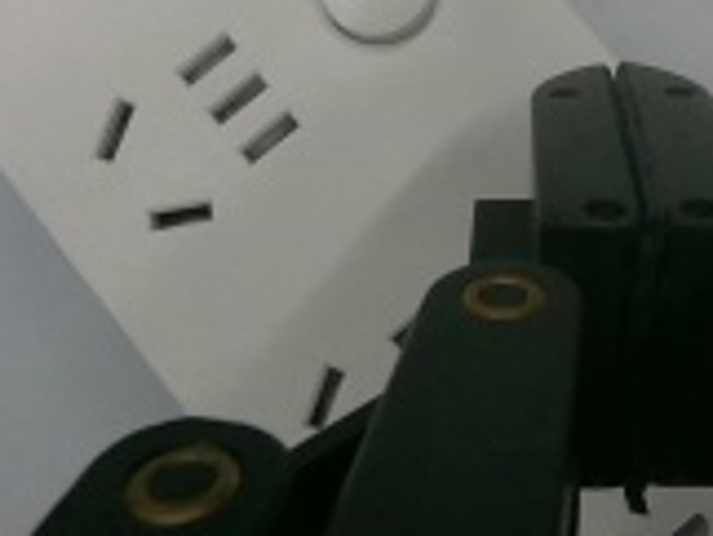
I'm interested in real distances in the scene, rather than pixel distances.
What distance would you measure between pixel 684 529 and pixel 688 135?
0.225 ft

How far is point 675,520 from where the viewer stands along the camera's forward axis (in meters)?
0.129

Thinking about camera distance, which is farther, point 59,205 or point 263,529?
point 59,205

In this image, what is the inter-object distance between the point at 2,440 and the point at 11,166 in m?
0.051

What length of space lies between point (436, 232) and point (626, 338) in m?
0.043

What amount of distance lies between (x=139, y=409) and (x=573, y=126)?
0.297 feet

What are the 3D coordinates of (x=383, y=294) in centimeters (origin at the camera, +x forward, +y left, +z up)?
(12.0, -0.4, -0.3)

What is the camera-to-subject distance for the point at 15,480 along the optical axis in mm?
161

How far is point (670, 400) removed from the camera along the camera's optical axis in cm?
8.0

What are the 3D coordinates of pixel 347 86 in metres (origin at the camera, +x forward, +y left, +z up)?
(0.122, 0.001, 0.023)

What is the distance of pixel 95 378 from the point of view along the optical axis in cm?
15.9

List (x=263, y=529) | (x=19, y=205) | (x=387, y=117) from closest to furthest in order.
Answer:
(x=263, y=529) < (x=387, y=117) < (x=19, y=205)

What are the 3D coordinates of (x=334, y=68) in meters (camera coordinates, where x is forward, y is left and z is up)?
(0.123, 0.002, 0.025)

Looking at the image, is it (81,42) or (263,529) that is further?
(81,42)

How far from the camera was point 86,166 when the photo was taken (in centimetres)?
12.9

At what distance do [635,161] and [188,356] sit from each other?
0.207 ft

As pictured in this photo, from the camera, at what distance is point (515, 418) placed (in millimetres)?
62

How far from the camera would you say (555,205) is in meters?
0.081

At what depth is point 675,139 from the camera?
0.294 ft

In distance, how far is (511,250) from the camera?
88 mm

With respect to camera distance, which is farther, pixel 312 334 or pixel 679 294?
pixel 312 334

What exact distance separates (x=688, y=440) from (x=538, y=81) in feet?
0.173

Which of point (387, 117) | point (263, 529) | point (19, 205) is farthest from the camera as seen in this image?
point (19, 205)
